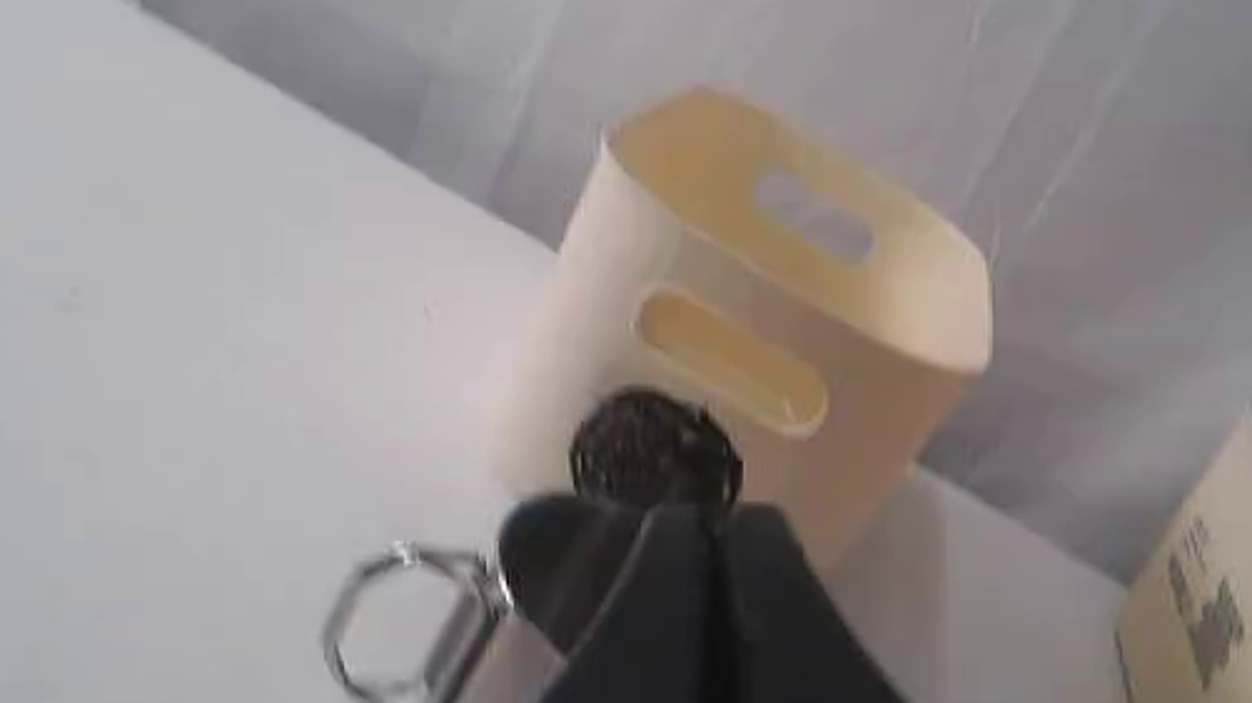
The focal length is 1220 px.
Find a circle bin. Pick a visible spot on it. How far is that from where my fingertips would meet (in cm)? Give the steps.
Where the fingertips would meet: pixel (716, 593), depth ≈ 12.0 cm
Circle bin: pixel (829, 357), depth ≈ 45.5 cm
Forward = object depth - fingertip depth = 45.5 - 12.0 = 33.5 cm
Right of the fingertips ≈ 4.7 cm
Down from the fingertips ≈ 0.2 cm
Distance = √(forward² + right² + down²) = √(33.5² + 4.7² + 0.2²) = 33.8 cm
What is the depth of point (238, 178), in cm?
64.5
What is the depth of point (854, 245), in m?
0.763
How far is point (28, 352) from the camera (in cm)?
44.2
